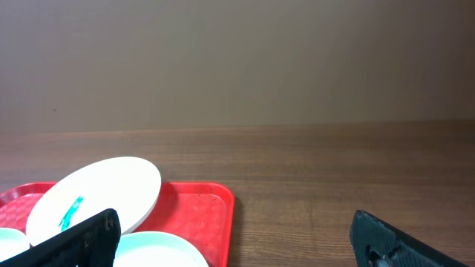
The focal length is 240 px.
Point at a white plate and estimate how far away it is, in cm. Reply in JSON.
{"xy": [97, 194], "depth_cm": 39.5}
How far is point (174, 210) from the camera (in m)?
0.363
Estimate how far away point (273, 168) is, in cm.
44.8
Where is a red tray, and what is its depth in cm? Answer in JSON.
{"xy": [204, 211], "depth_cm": 35.5}
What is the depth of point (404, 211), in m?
0.330
